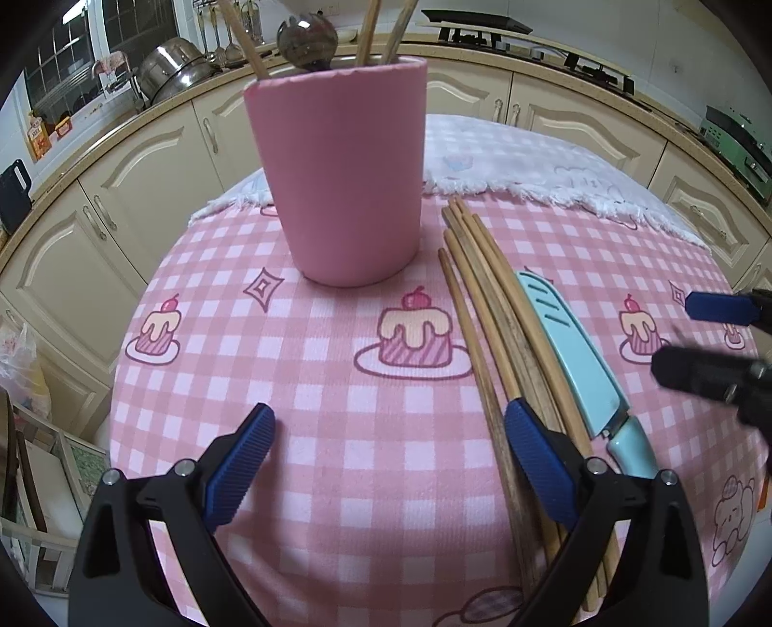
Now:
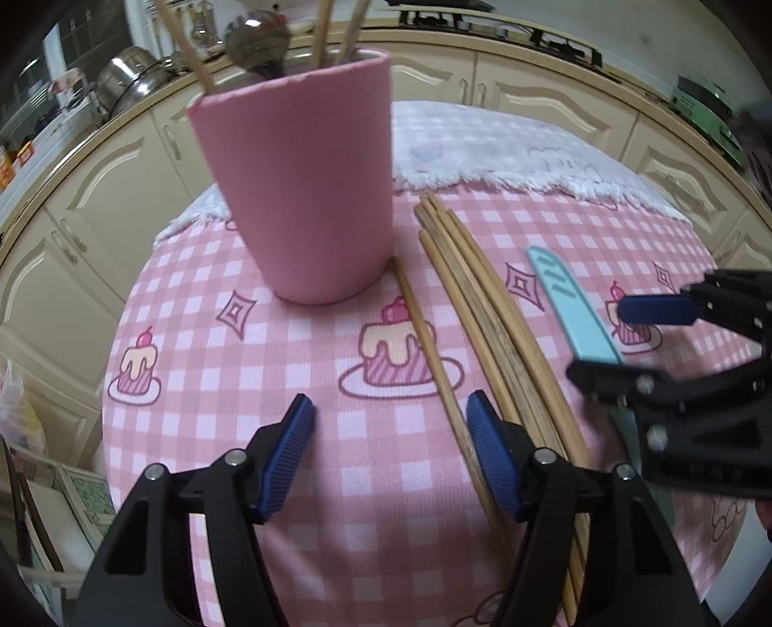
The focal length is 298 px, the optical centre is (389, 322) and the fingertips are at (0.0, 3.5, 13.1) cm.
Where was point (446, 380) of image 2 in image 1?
[458, 366]
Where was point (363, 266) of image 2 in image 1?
[388, 256]
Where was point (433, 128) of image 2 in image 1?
[465, 140]
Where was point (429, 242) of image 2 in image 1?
[453, 241]
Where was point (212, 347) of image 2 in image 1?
[235, 316]
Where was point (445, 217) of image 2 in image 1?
[470, 220]
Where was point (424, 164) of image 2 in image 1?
[454, 172]
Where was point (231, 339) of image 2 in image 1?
[256, 311]
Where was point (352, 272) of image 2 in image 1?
[379, 258]
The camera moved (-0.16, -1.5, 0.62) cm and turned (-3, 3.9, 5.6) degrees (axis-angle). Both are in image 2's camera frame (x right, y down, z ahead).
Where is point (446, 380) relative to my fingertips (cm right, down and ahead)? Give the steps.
In image 1: (458, 366)
Lens distortion: small
With the camera's turn undone = (458, 366) rotated by (3, -3.9, -5.6) degrees = (440, 344)
Disparity in y = 344 - 380 = -36 px
Pixels from centre = 344 - 322 = 22 px
Depth = (focal length · move down - pixels from centre · move ahead) / disparity = (298 · (-1.5) - 22 · 0.62) / (-36) = (-447 - 13.64) / (-36) = -460.64 / (-36) = 12.8 cm
Right of the camera = (x - centre x) · depth / focal length = (446 - 389) · 12.8 / 298 = 2.4 cm
Down from the camera = (y - centre y) · depth / focal length = (380 - 322) · 12.8 / 298 = 2.5 cm
From the fingertips = (right, down, depth) - fingertips = (2.4, 2.5, 12.8) - (0.0, 3.5, 13.1) = (2.4, -1.0, -0.3) cm
Is that point where the fingertips would close? maybe
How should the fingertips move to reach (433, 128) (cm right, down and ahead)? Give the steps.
In image 1: (465, 140)
Lens distortion: significant, but it mostly cancels in the depth
With the camera's turn undone = (465, 140) rotated by (3, -3.9, -5.6) degrees = (427, 115)
Disparity in y = 115 - 128 = -13 px
Pixels from centre = 115 - 322 = -207 px
Depth = (focal length · move down - pixels from centre · move ahead) / disparity = (298 · (-1.5) - (-207) · 0.62) / (-13) = (-447 - (-128.34)) / (-13) = -318.66 / (-13) = 24.5 cm
Right of the camera ≈ 4.4 cm
Down from the camera ≈ -19.2 cm
From the fingertips = (right, down, depth) - fingertips = (4.4, -19.2, 24.5) - (0.0, 3.5, 13.1) = (4.4, -22.7, 11.4) cm
Is that point where the fingertips would close? no
